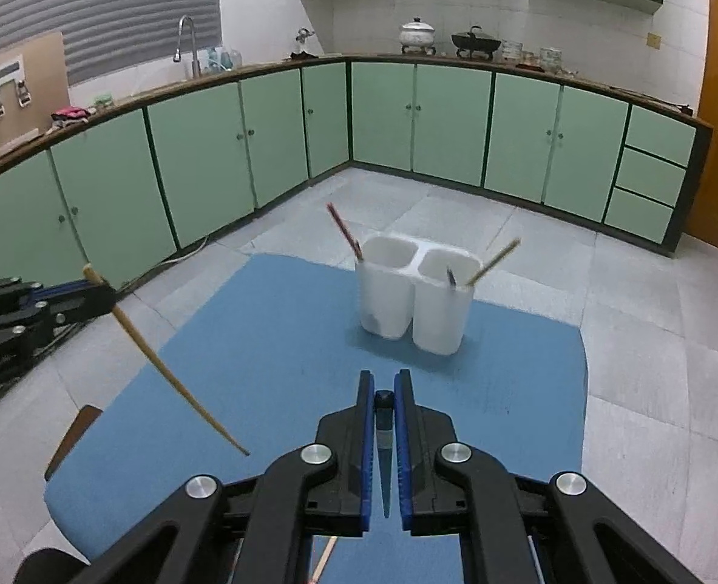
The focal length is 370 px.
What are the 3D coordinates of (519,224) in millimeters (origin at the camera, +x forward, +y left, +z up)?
(1787, -833, 348)

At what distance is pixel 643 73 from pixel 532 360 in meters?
2.23

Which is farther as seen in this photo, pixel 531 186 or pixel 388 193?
pixel 388 193

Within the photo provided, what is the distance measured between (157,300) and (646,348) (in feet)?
6.34

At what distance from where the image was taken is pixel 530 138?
66.70 inches

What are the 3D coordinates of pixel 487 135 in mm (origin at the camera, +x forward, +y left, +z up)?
(1835, -699, 862)

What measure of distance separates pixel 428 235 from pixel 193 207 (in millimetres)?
1104

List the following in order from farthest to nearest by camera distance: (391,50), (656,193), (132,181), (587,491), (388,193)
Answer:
(391,50)
(388,193)
(656,193)
(132,181)
(587,491)

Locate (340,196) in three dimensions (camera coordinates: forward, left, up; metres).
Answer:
(2.095, 0.112, 0.548)

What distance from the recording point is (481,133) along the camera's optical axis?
1.84 m

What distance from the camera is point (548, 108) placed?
60.80 inches

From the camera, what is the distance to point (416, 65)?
181.9 centimetres

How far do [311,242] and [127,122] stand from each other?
3.236ft

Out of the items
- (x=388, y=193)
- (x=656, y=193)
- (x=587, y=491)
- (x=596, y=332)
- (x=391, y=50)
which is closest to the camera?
(x=587, y=491)

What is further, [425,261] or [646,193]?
[646,193]

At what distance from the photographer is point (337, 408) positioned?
0.42m

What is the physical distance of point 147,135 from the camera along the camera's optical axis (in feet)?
4.06

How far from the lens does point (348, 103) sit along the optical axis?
2.21 meters

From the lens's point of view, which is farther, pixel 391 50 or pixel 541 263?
pixel 391 50

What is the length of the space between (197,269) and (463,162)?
1.55 meters

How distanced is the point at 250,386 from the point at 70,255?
1224mm

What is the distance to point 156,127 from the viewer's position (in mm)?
1257

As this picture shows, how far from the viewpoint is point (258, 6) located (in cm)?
185.3
